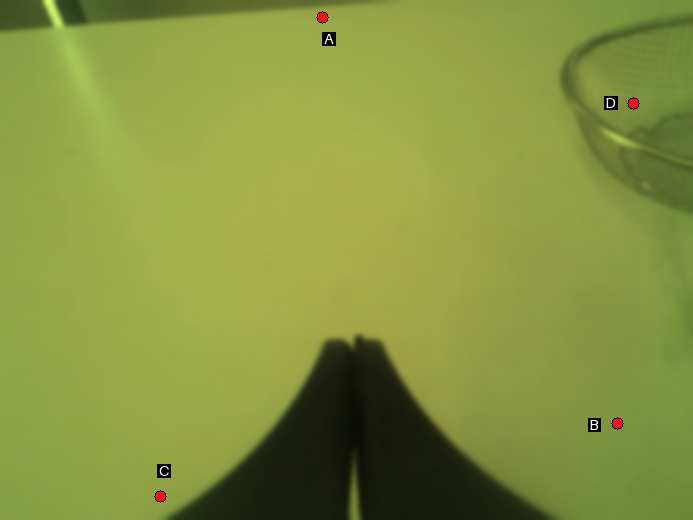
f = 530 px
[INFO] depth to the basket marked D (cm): 43.3
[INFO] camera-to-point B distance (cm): 23.6
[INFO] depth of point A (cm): 62.8
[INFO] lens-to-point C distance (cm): 22.5
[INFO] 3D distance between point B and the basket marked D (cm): 29.5
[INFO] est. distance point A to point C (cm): 54.6
